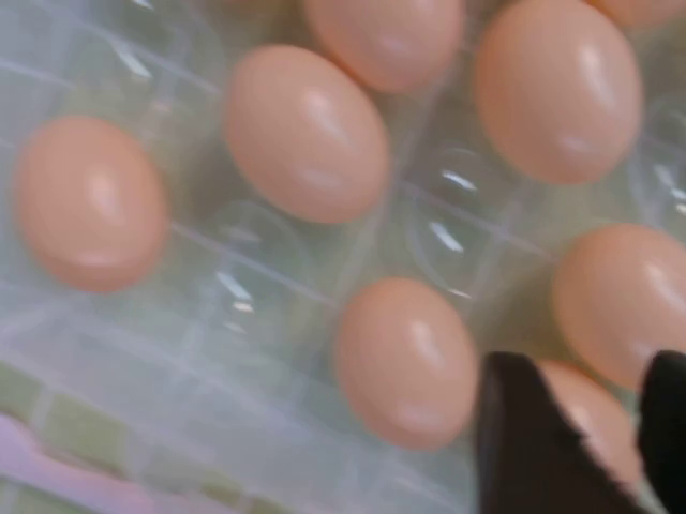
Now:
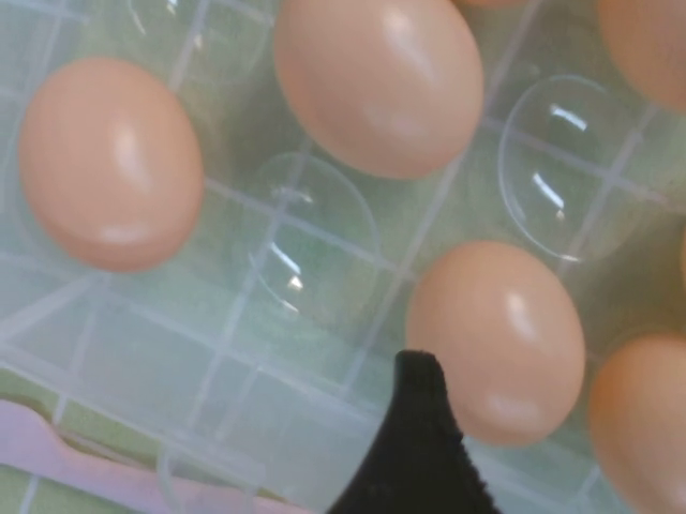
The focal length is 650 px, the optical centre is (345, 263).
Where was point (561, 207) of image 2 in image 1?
[460, 255]
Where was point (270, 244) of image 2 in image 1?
[220, 277]
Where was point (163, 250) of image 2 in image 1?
[128, 276]
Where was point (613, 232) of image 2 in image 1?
[502, 276]
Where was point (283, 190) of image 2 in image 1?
[233, 232]
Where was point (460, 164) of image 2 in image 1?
[379, 216]
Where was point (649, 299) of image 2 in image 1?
[531, 332]
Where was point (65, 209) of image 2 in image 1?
[49, 239]
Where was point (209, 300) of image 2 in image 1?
[165, 324]
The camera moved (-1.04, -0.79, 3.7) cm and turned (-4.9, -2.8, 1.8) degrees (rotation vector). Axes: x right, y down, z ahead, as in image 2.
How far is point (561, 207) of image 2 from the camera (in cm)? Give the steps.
Same point in image 1: (460, 255)
Lens distortion: small
Corrected for the turn = (460, 255) rotated by (4.9, 2.8, -1.8) degrees = (493, 195)
Parallax in x = 493 - 561 = -68 px
Pixels from centre = 493 - 345 = 148 px
Depth = (focal length * move right - pixels from centre * move ahead) / parallax = (650 * (-1.04) - 148 * 3.7) / (-68) = (-676 - 547.6) / (-68) = -1223.6 / (-68) = 18.0 cm
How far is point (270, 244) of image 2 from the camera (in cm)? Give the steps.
Same point in image 1: (220, 277)
Lens distortion: small
Corrected for the turn = (220, 277) rotated by (4.9, 2.8, -1.8) degrees = (252, 225)
Parallax in y = 225 - 244 = -19 px
Pixels from centre = 225 - 263 = -38 px
Depth = (focal length * move down - pixels from centre * move ahead) / parallax = (650 * (-0.79) - (-38) * 3.7) / (-19) = (-513.5 - (-140.6)) / (-19) = -372.9 / (-19) = 19.6 cm
